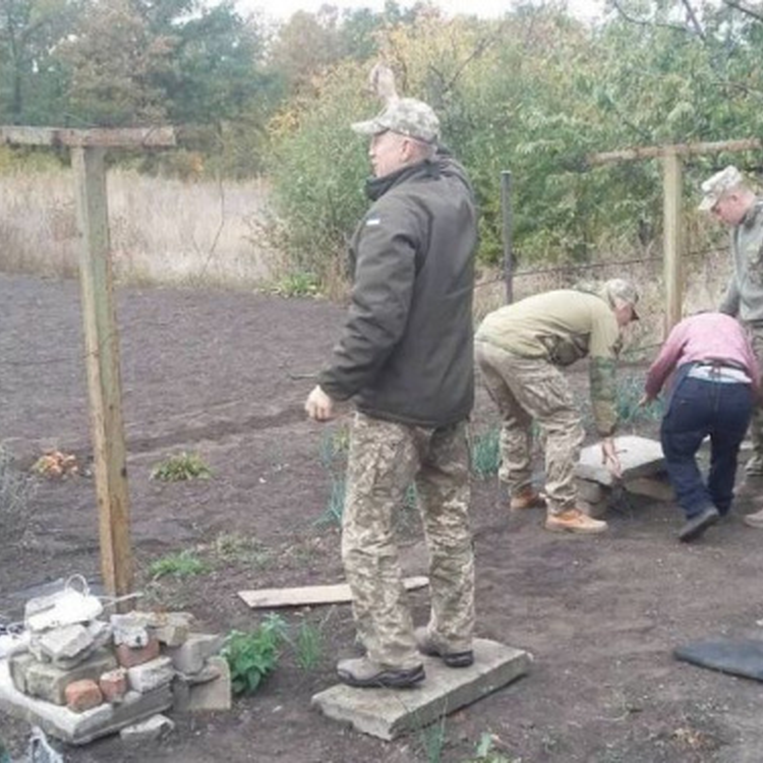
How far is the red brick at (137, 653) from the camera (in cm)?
405.9
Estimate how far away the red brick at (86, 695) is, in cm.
390.4
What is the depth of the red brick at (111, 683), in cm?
395.7
